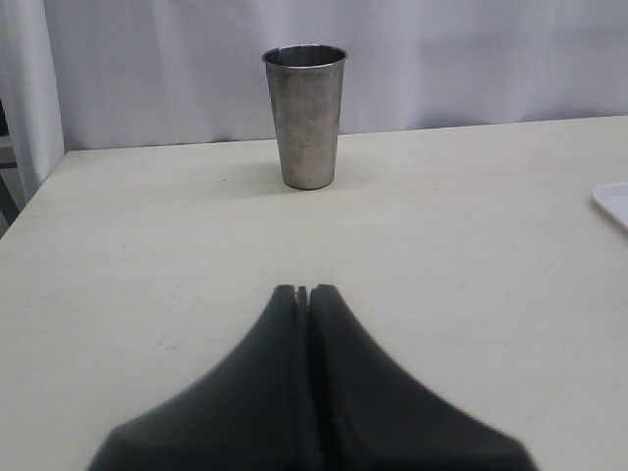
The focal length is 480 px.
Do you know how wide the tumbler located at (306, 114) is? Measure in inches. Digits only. 2.8
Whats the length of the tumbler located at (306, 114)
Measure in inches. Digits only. 6.3
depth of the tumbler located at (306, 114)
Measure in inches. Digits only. 19.4
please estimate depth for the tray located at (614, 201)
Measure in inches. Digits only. 19.8
